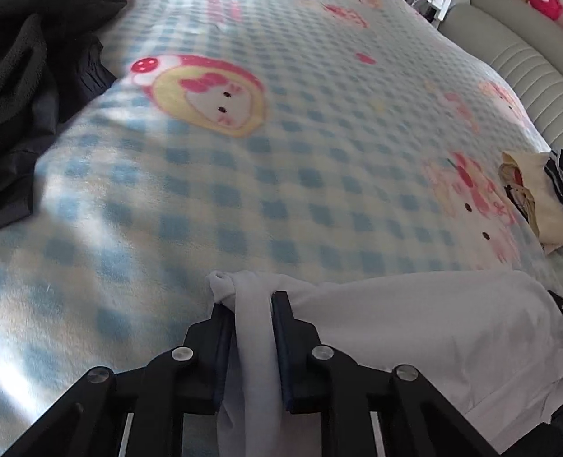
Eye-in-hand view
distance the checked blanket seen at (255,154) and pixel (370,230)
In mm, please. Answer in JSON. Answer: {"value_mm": 93}
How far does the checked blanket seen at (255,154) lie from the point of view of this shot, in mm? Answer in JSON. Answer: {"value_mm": 184}
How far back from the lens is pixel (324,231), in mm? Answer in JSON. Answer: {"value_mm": 167}
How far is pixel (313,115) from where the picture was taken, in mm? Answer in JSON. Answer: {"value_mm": 234}
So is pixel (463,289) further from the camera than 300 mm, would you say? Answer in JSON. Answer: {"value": false}
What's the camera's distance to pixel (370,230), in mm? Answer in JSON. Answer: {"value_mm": 180}
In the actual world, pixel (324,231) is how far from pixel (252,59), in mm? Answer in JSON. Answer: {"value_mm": 221}
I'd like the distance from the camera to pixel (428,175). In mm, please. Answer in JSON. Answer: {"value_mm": 247}
